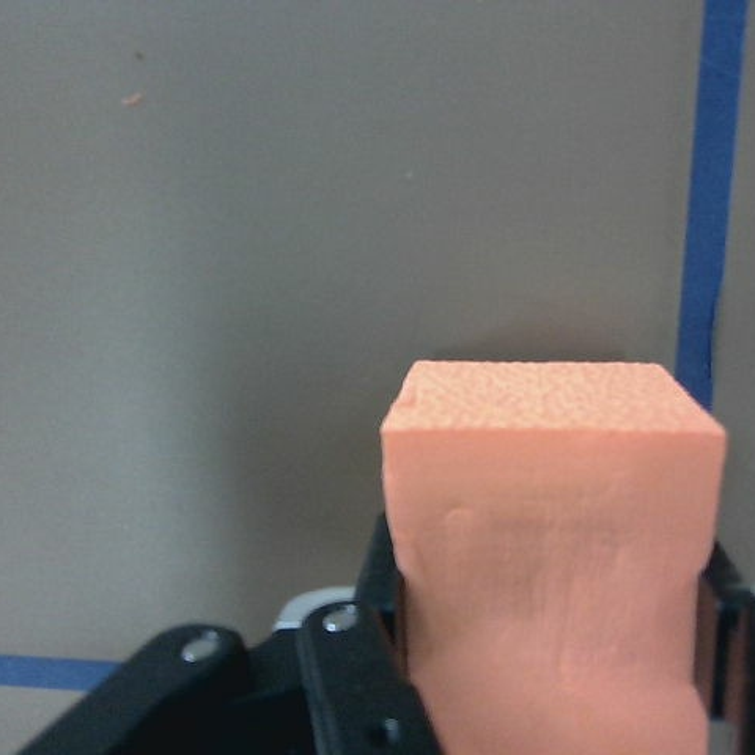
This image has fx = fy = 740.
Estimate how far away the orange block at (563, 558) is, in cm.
12.9
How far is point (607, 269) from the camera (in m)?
0.182
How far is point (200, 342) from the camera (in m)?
0.191
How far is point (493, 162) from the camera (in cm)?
17.8
